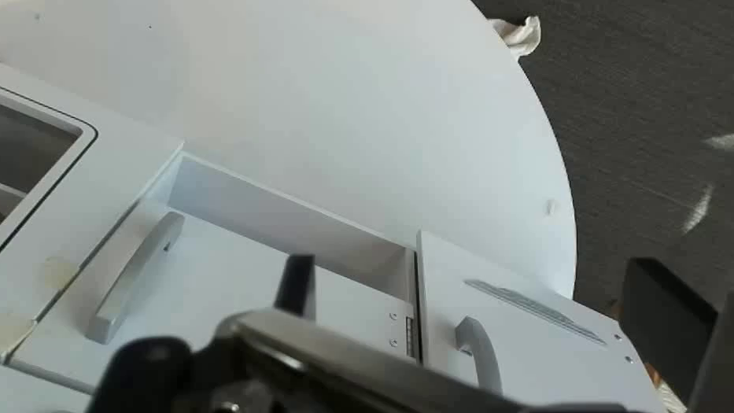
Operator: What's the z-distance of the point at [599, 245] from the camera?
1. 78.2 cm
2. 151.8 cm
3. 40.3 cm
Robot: 2
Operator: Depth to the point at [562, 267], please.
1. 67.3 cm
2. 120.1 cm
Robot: 1
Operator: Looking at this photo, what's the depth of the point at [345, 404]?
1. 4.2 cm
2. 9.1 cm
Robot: 2
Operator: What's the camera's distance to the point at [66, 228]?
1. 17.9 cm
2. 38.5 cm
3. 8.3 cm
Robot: 2
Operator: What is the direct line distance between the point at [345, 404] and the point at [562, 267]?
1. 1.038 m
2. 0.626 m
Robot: 2
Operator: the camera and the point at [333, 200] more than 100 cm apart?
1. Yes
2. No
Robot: 2
